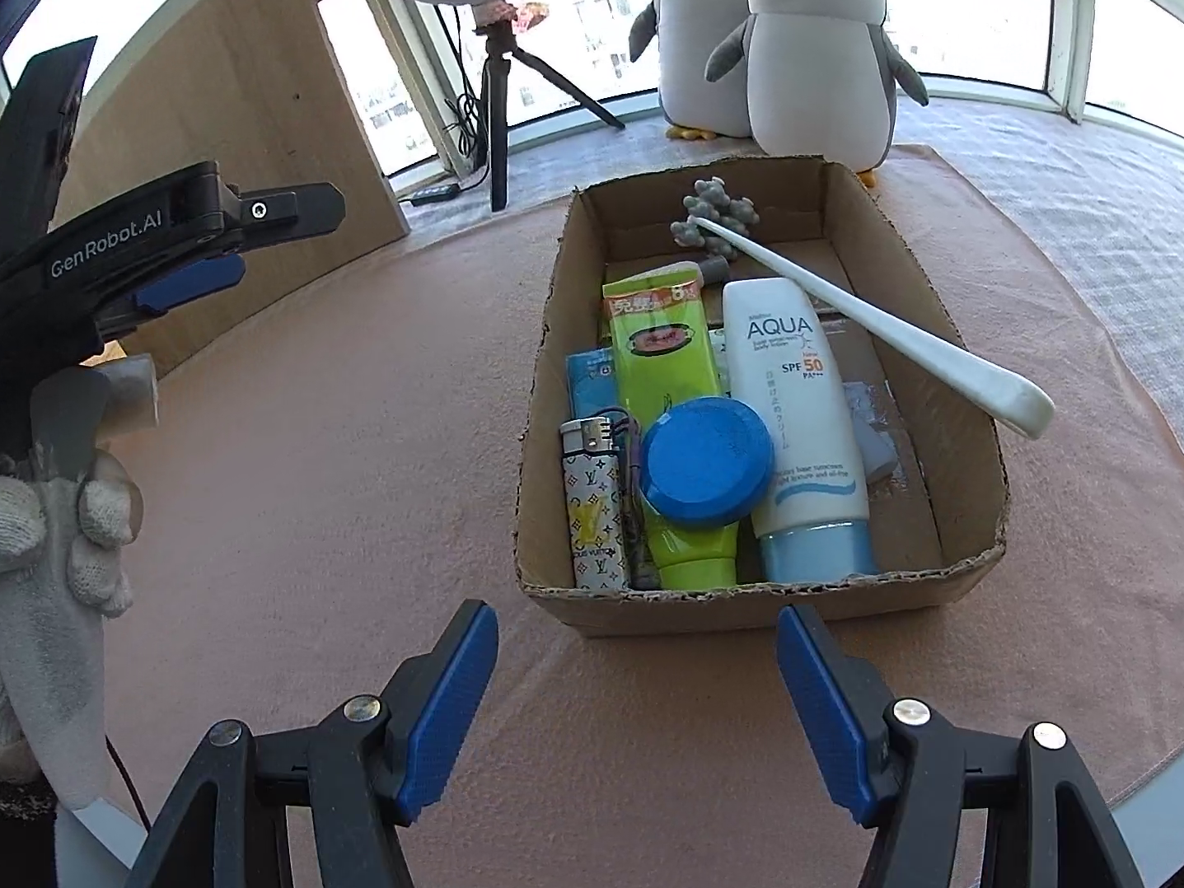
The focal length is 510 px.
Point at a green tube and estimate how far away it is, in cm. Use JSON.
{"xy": [657, 315], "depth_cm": 21.9}
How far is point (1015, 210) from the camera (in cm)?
30.1
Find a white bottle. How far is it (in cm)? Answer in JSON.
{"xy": [812, 520], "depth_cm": 17.1}
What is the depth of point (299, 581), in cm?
25.7
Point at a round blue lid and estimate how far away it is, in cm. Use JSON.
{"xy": [707, 456], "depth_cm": 17.5}
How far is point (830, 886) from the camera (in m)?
0.134
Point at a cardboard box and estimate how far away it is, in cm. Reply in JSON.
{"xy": [941, 523], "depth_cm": 18.6}
